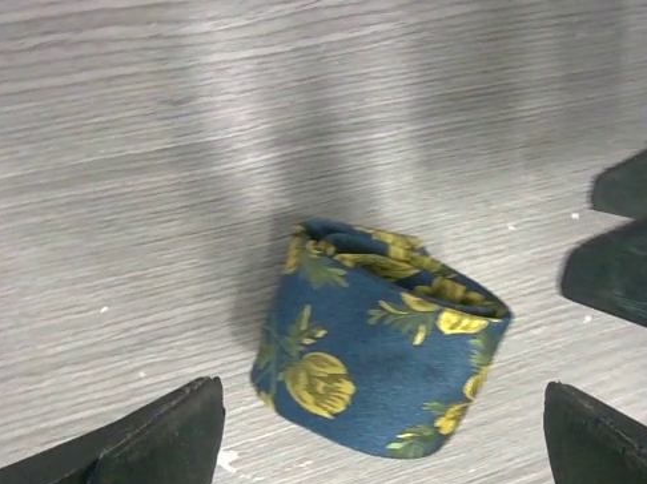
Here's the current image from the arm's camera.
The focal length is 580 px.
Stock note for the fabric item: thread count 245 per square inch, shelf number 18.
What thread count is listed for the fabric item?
245 per square inch
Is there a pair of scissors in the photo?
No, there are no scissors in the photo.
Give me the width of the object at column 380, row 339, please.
80 mm
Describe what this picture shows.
A rolled or folded piece of dark blue fabric with yellow flowers and green leaves sits on a grey wood-grain surface, with black gripper fingers around the edges.
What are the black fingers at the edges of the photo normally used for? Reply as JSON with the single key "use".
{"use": "gripping and picking up objects"}
